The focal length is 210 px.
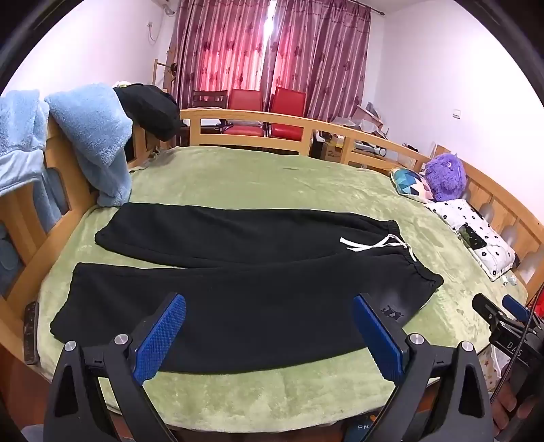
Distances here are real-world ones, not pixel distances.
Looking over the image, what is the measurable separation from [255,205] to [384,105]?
7.742 ft

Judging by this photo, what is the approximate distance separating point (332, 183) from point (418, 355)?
0.978 m

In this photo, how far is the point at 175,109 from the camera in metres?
0.746

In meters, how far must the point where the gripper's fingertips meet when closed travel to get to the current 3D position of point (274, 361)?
0.230

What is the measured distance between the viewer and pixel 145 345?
0.064 metres

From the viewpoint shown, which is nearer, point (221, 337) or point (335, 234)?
point (221, 337)

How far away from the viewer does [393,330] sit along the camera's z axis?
0.070 m

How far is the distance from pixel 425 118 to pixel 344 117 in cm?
114.0

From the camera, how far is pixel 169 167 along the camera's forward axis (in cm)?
88.1

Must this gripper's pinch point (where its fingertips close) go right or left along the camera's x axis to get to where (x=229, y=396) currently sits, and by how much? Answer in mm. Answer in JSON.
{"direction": "left", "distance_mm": 57}

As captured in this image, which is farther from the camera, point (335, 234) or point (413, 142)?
point (413, 142)

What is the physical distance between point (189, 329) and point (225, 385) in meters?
0.112

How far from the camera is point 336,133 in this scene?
1.091 metres

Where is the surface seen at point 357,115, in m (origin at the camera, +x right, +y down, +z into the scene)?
(1.076, -1.450, 2.046)

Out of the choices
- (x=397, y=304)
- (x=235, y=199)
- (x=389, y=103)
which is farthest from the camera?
(x=389, y=103)

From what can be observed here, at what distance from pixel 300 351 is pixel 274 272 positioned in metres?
0.168

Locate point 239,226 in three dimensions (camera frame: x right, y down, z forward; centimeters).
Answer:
(-7.7, -2.4, 55.7)

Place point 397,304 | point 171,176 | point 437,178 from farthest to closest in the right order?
point 437,178
point 171,176
point 397,304

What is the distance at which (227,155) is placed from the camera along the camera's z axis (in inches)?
40.79

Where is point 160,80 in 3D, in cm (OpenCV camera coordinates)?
(-129.1, -187.1, 174.4)

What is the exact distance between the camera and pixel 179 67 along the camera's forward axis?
1.656 metres

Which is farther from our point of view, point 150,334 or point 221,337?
point 221,337

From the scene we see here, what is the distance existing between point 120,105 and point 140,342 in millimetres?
761

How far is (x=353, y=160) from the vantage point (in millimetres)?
1213

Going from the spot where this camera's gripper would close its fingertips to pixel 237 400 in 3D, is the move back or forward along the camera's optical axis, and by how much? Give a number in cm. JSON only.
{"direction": "forward", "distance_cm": 10.4}

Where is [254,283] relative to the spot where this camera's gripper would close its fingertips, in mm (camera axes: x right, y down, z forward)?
(-27, 58, 271)

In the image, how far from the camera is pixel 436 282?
420 mm
